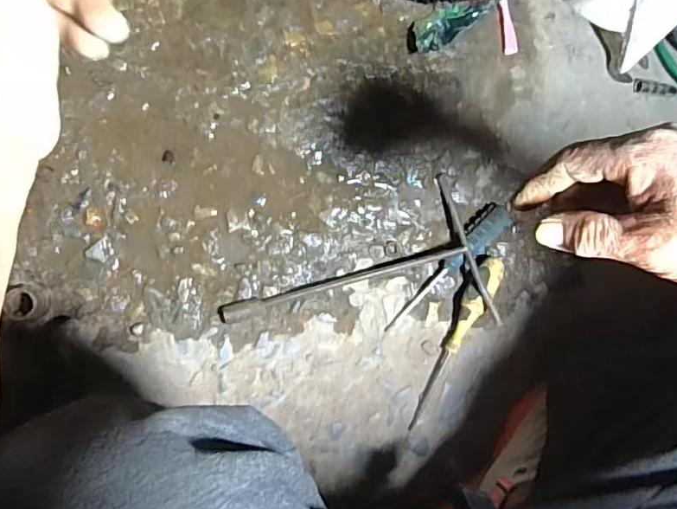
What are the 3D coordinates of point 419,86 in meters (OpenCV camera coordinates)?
(0.094, -0.193, 0.635)

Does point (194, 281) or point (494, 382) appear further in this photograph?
point (494, 382)

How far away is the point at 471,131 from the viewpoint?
2.123ft

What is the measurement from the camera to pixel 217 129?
23.51 inches

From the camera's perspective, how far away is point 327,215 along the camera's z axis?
62.5 centimetres

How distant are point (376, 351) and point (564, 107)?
0.369 m

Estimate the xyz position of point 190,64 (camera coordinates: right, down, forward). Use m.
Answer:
(-0.159, -0.204, 0.590)

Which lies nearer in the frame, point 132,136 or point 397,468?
point 132,136

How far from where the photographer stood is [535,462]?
57.5cm

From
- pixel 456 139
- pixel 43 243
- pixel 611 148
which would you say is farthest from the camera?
pixel 456 139

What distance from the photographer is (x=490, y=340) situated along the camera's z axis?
0.666m

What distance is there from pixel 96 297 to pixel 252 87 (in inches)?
10.93

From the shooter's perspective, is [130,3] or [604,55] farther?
[604,55]

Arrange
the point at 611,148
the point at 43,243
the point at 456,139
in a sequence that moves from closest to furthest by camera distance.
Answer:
the point at 611,148, the point at 43,243, the point at 456,139

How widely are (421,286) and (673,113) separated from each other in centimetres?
39.2

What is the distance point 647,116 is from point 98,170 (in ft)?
2.141

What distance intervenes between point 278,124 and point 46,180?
24.8 centimetres

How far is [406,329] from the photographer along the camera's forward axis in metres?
0.651

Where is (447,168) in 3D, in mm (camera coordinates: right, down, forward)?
(127, -101, 647)

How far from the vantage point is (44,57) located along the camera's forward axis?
232mm

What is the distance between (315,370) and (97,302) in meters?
0.246

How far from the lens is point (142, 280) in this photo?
0.593 meters

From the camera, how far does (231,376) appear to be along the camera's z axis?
616mm
